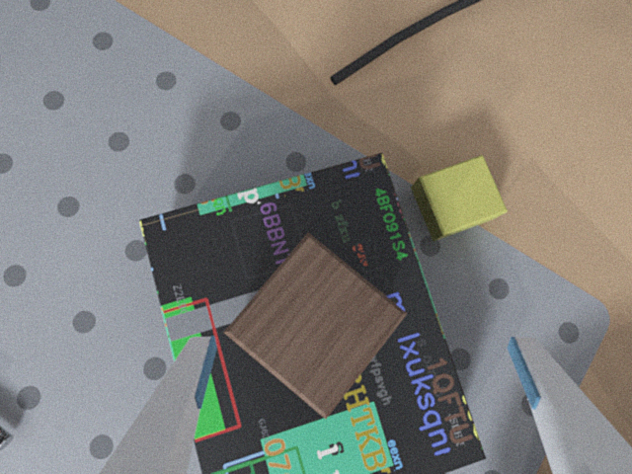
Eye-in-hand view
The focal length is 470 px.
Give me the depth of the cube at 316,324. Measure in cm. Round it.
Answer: Roughly 16 cm.
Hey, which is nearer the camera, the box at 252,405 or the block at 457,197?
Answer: Closer: the box
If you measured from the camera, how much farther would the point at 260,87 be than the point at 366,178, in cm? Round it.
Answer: Approximately 5 cm.
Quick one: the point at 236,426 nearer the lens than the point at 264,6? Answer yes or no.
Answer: yes
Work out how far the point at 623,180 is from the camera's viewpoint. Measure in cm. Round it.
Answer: I'd estimate 26 cm.
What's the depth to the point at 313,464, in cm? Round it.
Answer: Maybe 19 cm.
